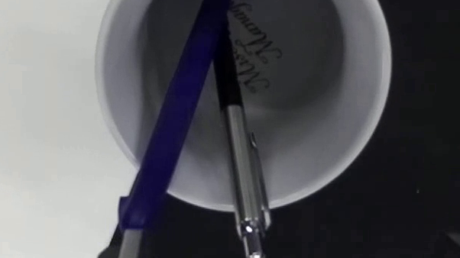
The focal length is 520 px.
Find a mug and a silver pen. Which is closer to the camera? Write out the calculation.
Mug: pixel (309, 31), depth ≈ 23.7 cm
Silver pen: pixel (244, 155), depth ≈ 17.3 cm
Compare the depths: 17.3 < 23.7
Closer: silver pen
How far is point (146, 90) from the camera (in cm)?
19.7
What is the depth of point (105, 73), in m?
0.159
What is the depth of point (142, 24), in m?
0.189
